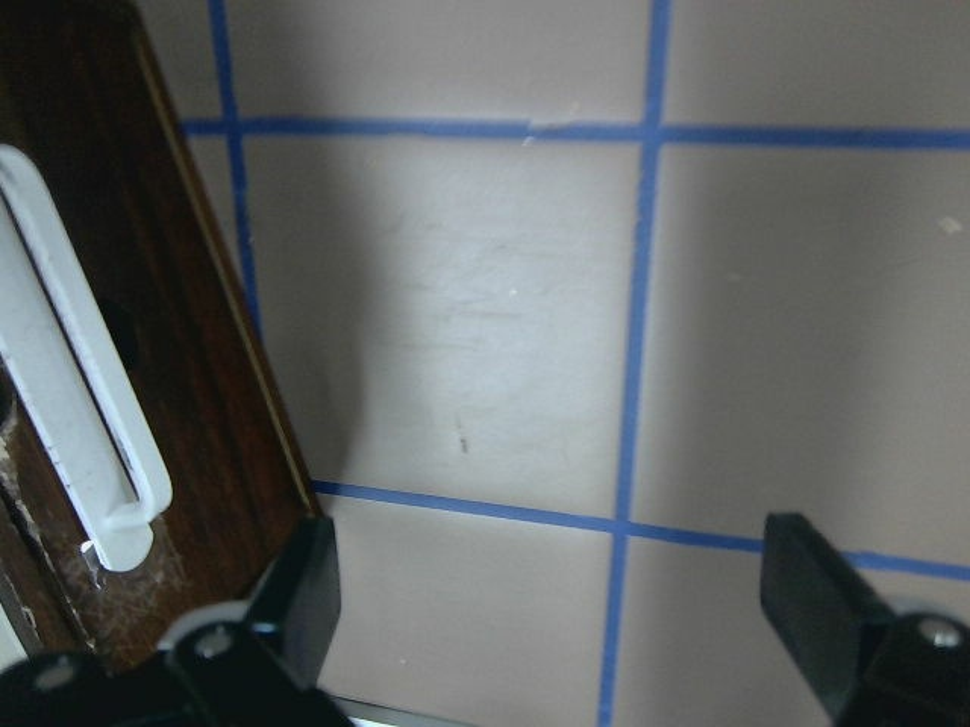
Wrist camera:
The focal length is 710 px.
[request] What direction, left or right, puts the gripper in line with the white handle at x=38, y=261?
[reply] left
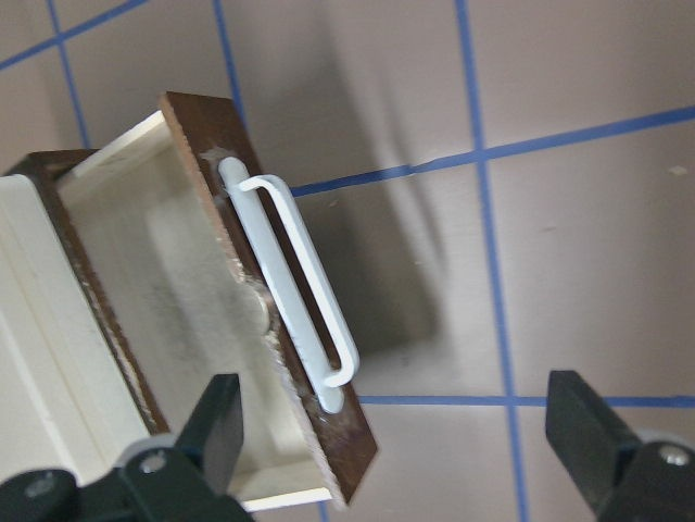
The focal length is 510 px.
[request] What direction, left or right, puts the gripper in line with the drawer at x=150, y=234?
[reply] left
